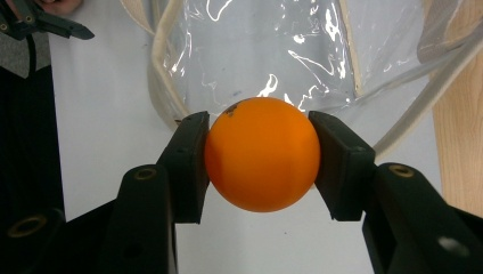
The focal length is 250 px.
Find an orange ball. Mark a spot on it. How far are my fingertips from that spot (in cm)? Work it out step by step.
Where the fingertips would meet: at (260, 151), depth ≈ 11.2 cm
Orange ball: at (262, 146), depth ≈ 8.5 cm
Ahead = object depth − fingertip depth = 8.5 − 11.2 = -2.7 cm
Right of the fingertips ≈ -0.2 cm
Down from the fingertips ≈ -0.3 cm
Distance = √(ahead² + right² + down²) = √((-2.7)² + (-0.2)² + (-0.3)²) = 2.7 cm
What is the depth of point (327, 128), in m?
0.09
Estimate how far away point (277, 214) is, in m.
0.32
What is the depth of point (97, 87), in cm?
33.2
